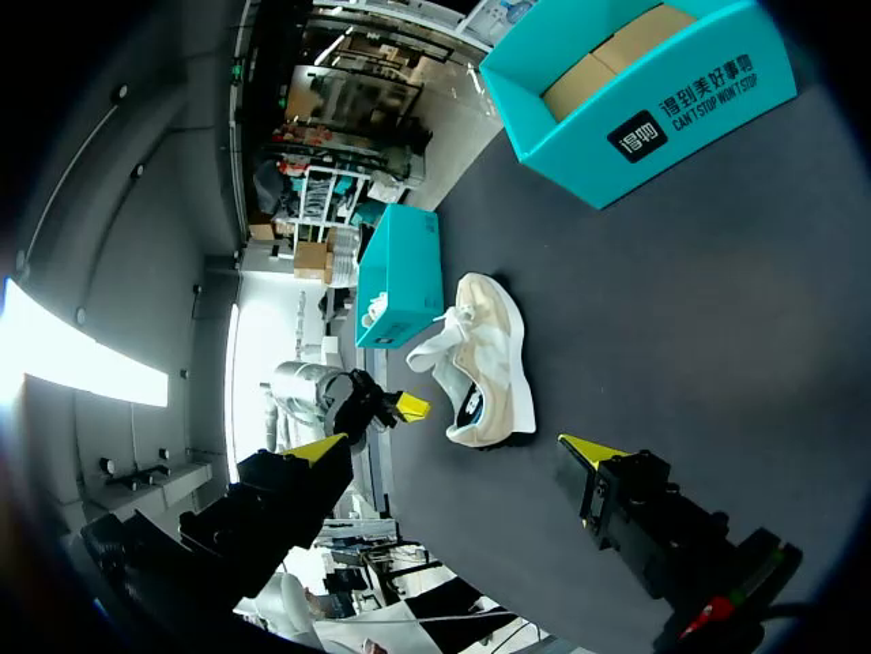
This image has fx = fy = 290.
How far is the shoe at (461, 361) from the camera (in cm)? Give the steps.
True size ≈ 16.0 cm
Edges: (411, 368), (520, 355)
Apparent size = √((520 - 411)² + (368 - 355)²) = 110 px
Distance = focal length × true size / apparent size = 290 × 16.0 / 110 = 42.2 cm
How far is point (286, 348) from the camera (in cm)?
431.0
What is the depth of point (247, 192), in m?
3.432
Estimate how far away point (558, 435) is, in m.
0.354
